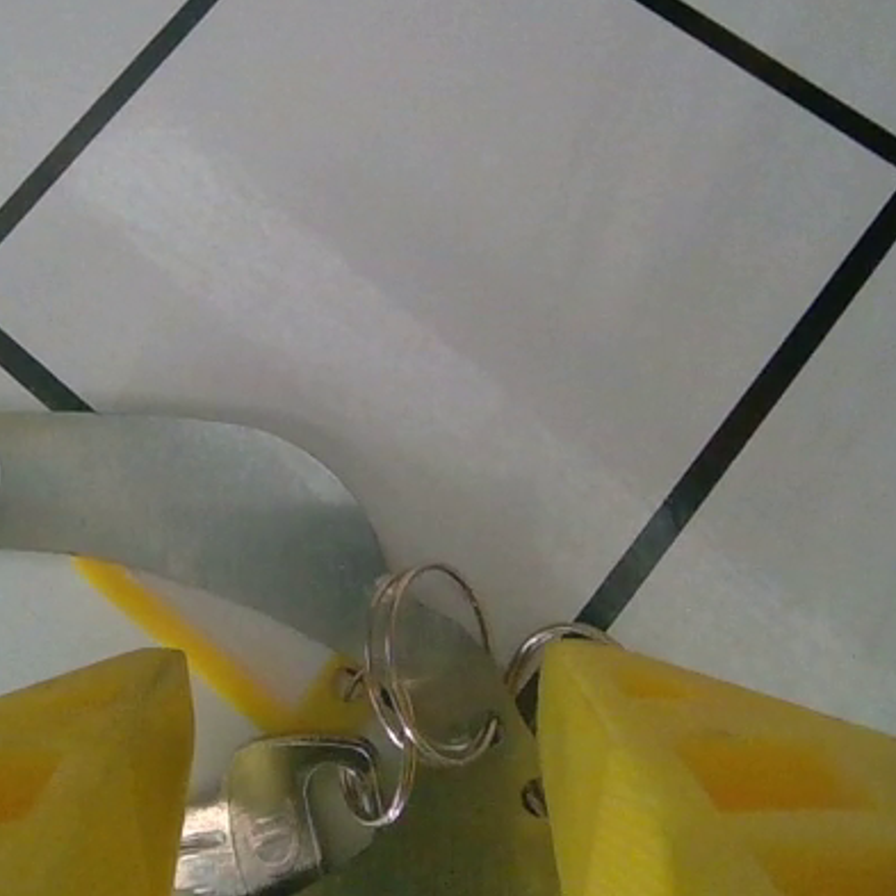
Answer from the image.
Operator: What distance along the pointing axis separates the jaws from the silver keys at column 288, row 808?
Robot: 0.007 m
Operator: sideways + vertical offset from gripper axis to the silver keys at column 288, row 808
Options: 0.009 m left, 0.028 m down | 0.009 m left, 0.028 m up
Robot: 0.009 m left, 0.028 m down
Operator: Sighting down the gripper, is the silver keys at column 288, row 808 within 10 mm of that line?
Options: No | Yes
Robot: No
